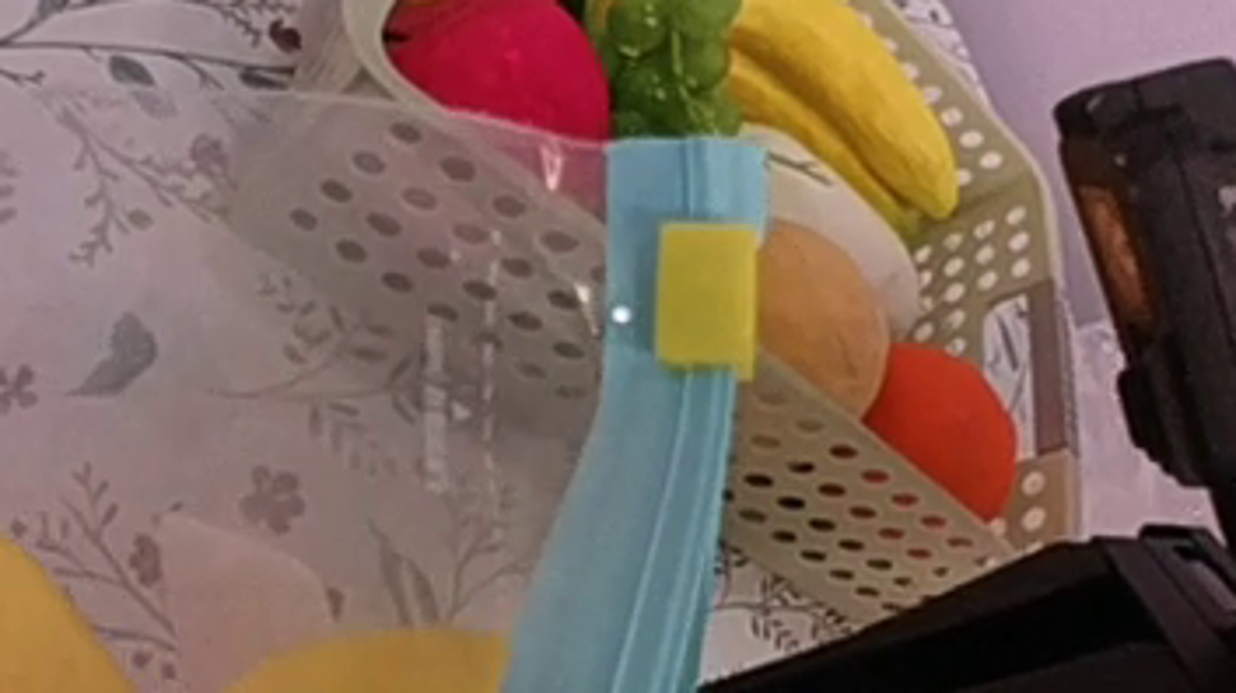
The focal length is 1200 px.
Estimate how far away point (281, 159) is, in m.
0.270
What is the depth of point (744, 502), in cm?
35.7
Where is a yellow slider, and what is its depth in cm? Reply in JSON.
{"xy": [702, 292], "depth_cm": 9.8}
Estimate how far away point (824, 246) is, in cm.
34.3
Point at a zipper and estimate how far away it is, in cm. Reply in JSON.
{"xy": [621, 666], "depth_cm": 8.4}
